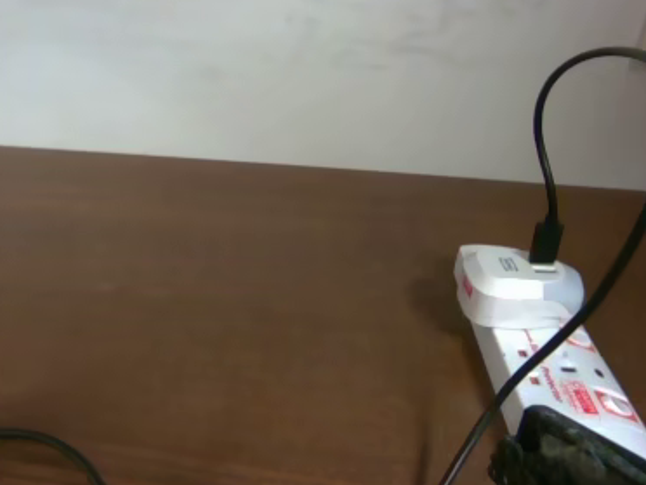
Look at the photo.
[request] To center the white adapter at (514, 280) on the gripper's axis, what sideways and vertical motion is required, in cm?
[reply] right 16.0 centimeters / down 10.3 centimeters
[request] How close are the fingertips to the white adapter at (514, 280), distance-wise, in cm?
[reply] 29.6 centimeters
